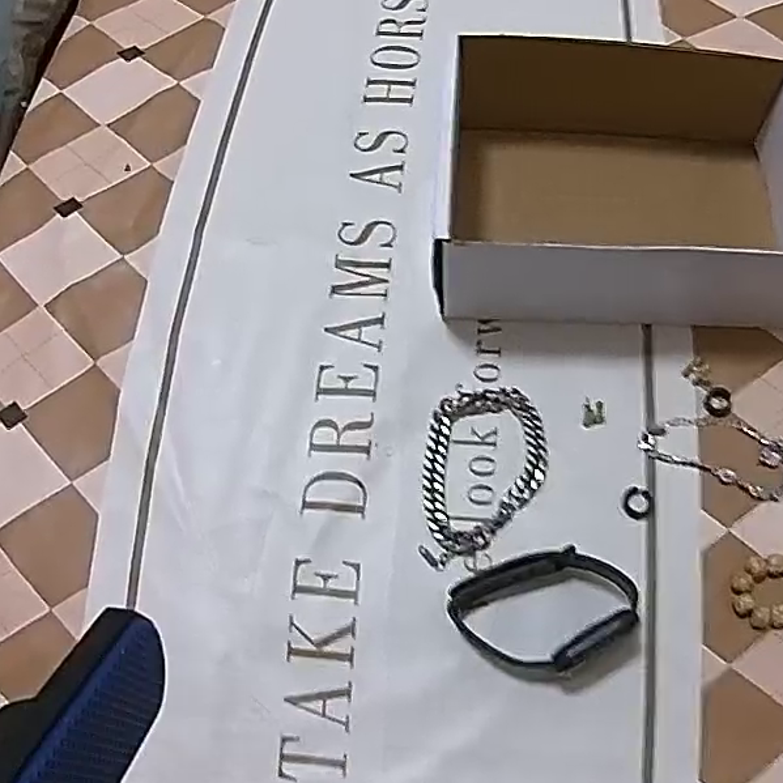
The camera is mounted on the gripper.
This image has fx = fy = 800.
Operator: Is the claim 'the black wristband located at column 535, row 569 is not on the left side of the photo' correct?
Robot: yes
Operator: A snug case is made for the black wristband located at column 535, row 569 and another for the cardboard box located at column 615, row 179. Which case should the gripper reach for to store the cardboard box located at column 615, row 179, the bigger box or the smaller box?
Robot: the bigger box
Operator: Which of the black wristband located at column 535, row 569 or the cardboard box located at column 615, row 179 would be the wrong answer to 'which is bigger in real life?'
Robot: the black wristband
